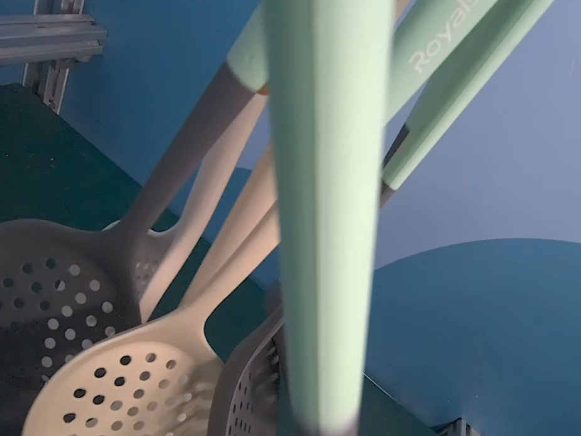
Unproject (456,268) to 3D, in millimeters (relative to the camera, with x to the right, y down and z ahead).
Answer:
(203, 61, 503)

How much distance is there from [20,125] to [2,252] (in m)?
0.322

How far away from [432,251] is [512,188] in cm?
11.0

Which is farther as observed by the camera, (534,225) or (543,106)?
(534,225)

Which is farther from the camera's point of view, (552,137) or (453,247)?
(453,247)

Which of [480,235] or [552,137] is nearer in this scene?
[552,137]

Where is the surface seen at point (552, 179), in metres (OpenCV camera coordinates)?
(0.272, -0.035, 0.431)

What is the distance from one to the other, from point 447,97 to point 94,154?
0.471 m

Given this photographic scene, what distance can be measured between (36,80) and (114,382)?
0.449 meters

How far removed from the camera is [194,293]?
20.3cm

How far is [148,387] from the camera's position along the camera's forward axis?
0.720 ft

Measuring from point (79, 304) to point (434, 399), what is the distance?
0.521m

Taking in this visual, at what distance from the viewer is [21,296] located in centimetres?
23.0

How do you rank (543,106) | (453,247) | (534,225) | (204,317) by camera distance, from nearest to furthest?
1. (204,317)
2. (543,106)
3. (534,225)
4. (453,247)

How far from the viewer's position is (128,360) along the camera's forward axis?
0.212 metres

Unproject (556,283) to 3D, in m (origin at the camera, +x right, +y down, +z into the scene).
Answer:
(0.309, 0.073, 0.467)

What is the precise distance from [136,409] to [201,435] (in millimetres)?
43

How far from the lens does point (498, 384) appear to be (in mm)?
540

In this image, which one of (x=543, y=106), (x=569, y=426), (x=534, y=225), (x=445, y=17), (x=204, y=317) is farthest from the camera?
(x=569, y=426)

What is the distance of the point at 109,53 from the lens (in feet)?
1.789

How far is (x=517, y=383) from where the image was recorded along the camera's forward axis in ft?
1.741

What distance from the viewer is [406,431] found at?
1.671 feet

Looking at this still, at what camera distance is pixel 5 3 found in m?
0.478
